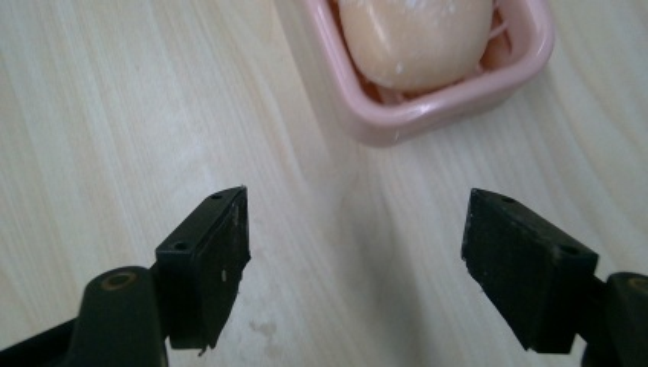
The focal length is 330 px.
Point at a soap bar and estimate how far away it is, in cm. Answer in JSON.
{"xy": [417, 40], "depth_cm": 11.7}
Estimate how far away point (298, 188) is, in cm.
15.8
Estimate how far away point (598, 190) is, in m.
0.151
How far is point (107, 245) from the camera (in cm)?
16.2
